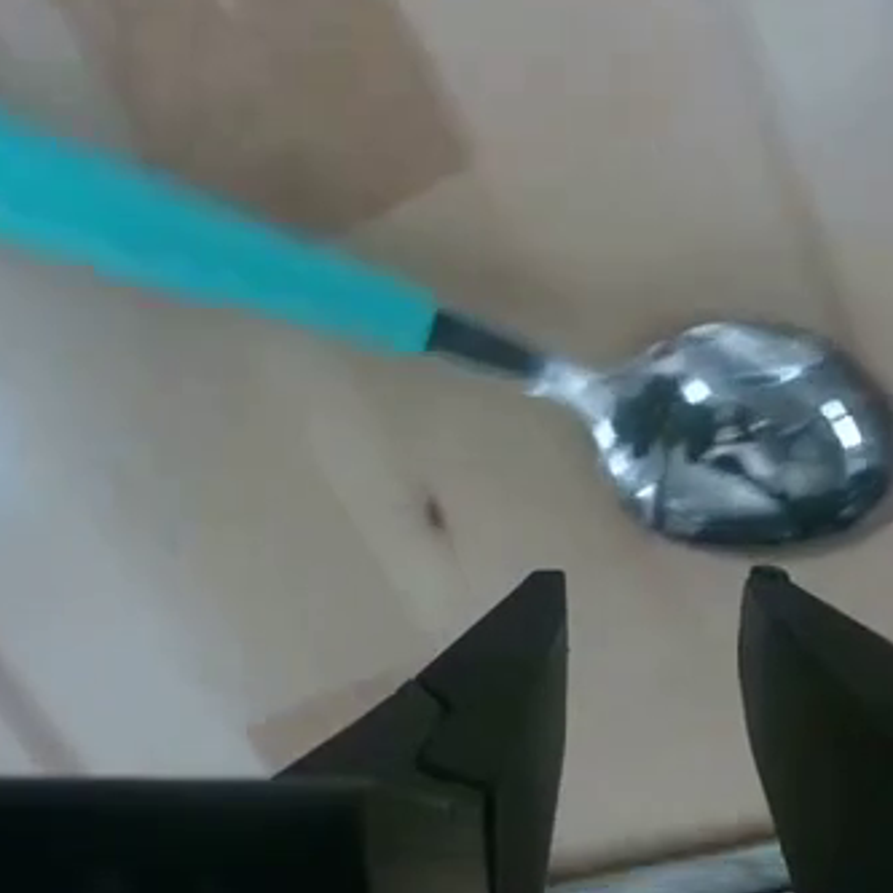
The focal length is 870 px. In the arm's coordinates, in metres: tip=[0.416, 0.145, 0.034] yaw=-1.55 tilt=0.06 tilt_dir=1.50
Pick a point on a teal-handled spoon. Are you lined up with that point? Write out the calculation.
Teal-handled spoon: at (752, 467)
Spot straight below the gripper: (647, 481)
Offset right in the image ~ 0.017 m
Offset up in the image ~ 0.003 m
Image right, in the arm's axes = (cos(yaw), sin(yaw)) = (cos(-1.55), sin(-1.55)) = (0.021, -1.000)
Image up, in the arm's axes = (-sin(yaw), cos(yaw)) = (1.000, 0.021)
Move = offset right * image right + offset up * image up = 0.017 * (0.021, -1.000) + 0.003 * (1.000, 0.021) = (0.003, -0.017) m
New position = tip + move = (0.416, 0.145) + (0.003, -0.017) = (0.419, 0.128) m
Distance to move = sqrt(0.003**2 + (-0.017)**2) = 0.017 m
Lined up (within 0.02 m)? 0.017 < 0.02, so yes
